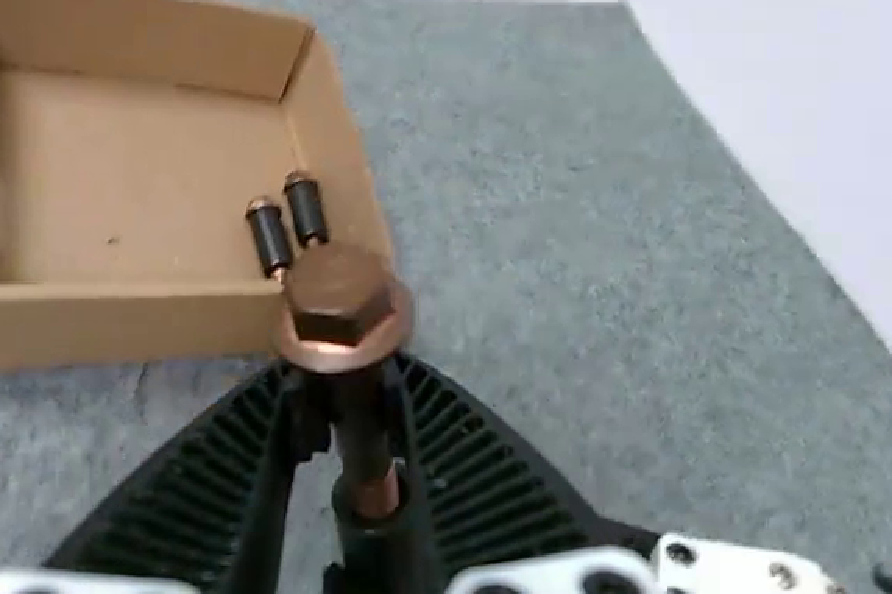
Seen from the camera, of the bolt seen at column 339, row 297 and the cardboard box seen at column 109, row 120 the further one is the cardboard box.
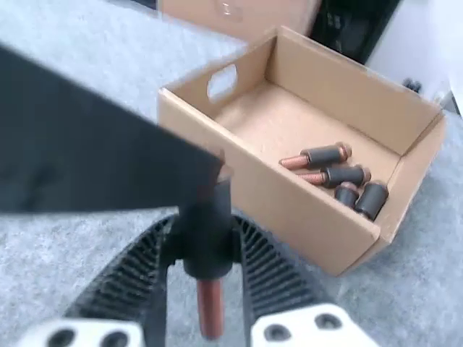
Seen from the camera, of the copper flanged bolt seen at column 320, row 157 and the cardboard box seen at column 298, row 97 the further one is the cardboard box.
